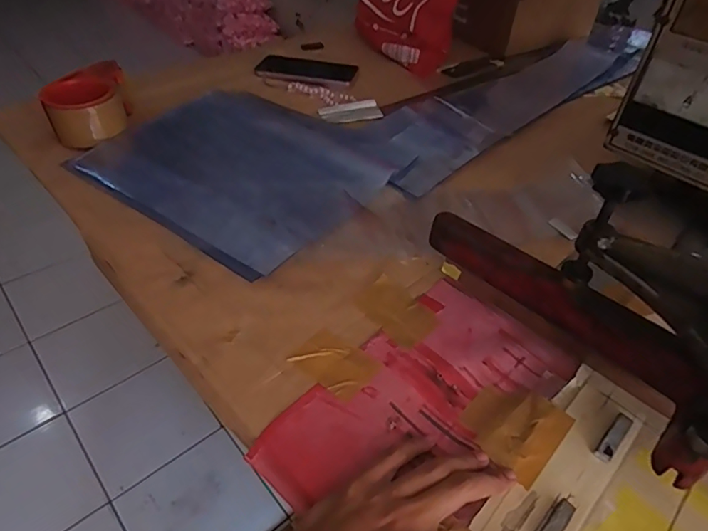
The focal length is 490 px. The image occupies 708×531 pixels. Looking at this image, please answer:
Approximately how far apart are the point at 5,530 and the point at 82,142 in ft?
3.200

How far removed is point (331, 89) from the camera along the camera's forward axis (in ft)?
2.467

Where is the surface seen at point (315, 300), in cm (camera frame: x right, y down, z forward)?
(-3.5, 3.1, 44.0)

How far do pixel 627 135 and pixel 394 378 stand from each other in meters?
0.381

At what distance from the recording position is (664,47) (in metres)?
0.463

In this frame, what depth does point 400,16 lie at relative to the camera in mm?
809

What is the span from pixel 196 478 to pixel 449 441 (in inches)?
40.44

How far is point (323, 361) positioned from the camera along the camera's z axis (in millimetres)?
399

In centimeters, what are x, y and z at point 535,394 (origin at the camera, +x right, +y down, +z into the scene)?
(14.5, 10.3, 38.9)

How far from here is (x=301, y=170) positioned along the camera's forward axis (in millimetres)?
557

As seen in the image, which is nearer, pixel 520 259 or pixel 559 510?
pixel 559 510

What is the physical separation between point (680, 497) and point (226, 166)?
0.507 m

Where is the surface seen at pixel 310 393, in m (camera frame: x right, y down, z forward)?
(-0.033, 0.099, 0.376)

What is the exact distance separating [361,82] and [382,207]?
0.328 metres

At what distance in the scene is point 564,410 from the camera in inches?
14.85

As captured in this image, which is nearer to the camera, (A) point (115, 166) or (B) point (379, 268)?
(B) point (379, 268)

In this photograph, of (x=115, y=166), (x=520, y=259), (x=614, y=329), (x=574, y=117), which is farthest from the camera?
(x=574, y=117)

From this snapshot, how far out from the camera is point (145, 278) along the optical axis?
1.469 ft

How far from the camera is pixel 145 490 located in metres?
1.158

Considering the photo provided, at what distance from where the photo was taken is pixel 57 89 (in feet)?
1.953

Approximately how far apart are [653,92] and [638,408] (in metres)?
0.310

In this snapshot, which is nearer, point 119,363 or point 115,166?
point 115,166

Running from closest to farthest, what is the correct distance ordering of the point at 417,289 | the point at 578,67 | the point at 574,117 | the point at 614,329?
1. the point at 614,329
2. the point at 417,289
3. the point at 574,117
4. the point at 578,67
